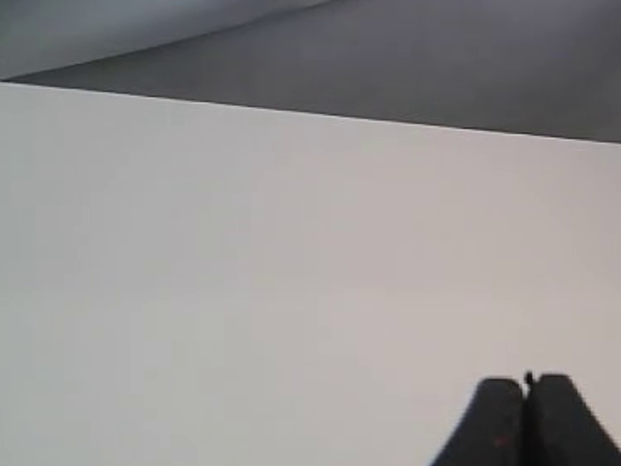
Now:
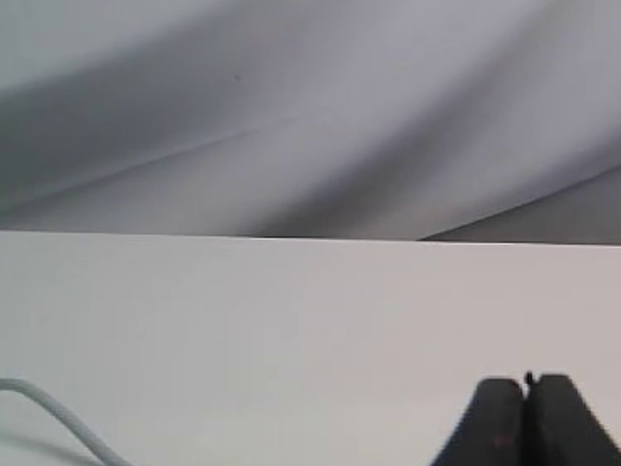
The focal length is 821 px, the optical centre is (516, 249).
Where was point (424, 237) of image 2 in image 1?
[17, 77]
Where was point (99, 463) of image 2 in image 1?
out of view
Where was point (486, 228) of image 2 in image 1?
[107, 72]
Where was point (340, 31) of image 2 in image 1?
out of view
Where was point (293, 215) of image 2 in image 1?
out of view
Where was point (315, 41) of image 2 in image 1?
out of view
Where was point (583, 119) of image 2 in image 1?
out of view
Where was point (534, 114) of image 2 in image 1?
out of view
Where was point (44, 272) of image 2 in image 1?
out of view
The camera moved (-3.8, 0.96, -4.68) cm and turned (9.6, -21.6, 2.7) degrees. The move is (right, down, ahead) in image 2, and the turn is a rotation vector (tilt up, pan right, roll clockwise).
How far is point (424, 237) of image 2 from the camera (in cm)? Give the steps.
In image 1: (17, 77)
Lens distortion: too large to triangulate
Estimated depth: about 94.5 cm
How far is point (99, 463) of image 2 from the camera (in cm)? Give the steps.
In image 1: out of view, so can't triangulate
Estimated depth: about 43.8 cm
